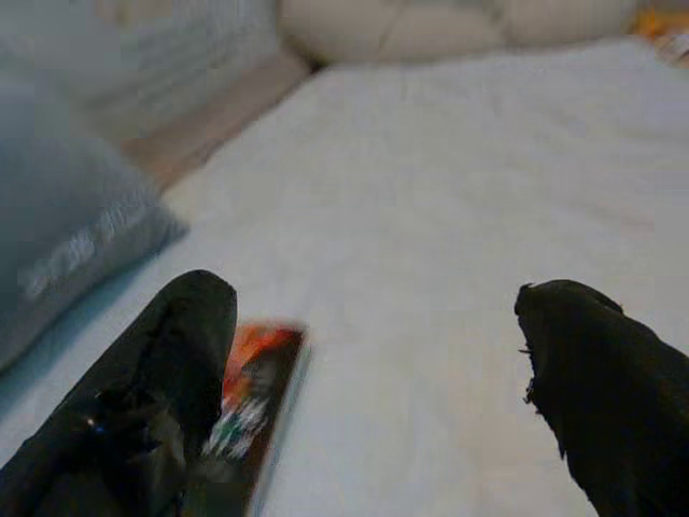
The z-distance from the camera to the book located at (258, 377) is 293 millimetres.
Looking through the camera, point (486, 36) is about 934 millimetres away.
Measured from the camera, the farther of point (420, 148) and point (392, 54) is point (392, 54).
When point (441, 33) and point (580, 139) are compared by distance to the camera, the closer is point (580, 139).
